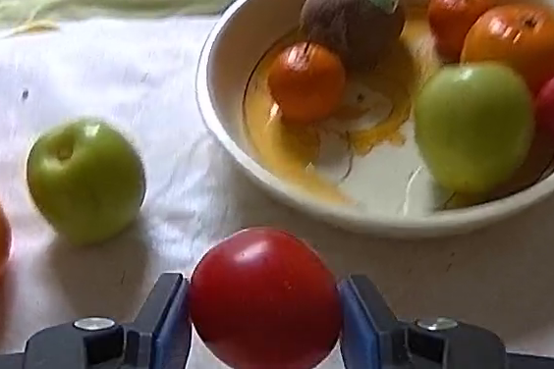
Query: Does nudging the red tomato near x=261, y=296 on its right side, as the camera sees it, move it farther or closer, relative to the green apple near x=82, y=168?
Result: closer
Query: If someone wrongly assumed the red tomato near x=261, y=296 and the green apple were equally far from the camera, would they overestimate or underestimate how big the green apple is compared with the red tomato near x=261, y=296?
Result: underestimate
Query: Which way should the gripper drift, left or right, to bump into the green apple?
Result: left
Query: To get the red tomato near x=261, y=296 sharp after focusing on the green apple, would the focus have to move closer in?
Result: yes
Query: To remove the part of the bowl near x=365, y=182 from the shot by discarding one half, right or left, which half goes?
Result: right
